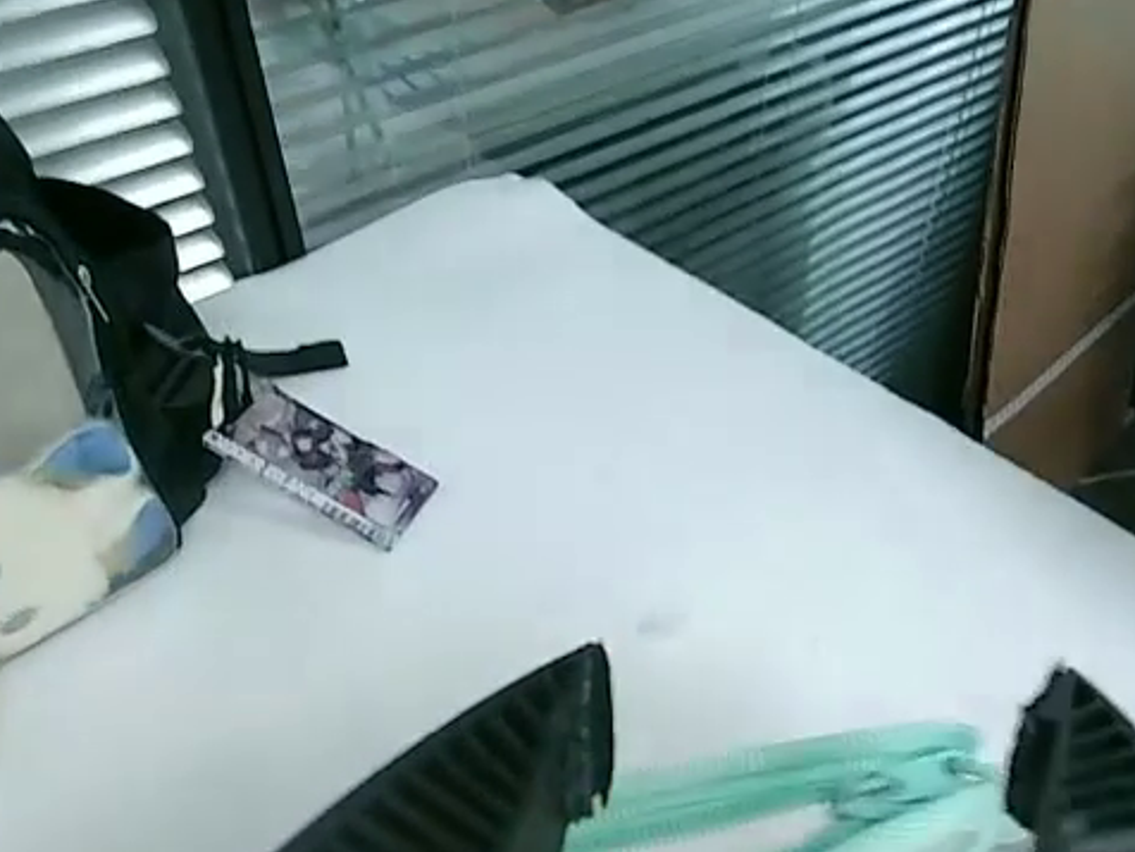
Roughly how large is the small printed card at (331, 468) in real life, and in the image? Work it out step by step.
Physical size ≈ 9.3 cm
Endpoints: (238, 415), (414, 516)
Size in pixels = √((414 − 238)² + (516 − 415)²) = 203 px
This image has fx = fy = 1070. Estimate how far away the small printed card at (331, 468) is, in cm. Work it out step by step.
Depth = focal length × physical size / size in pixels = 1070 × 9.3 / 203 = 49.0 cm
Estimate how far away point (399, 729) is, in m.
0.433
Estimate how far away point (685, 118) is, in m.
0.865
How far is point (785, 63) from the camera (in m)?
0.907
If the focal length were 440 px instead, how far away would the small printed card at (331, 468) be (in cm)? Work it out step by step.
Depth = focal length × physical size / size in pixels = 440 × 9.3 / 203 = 20.2 cm
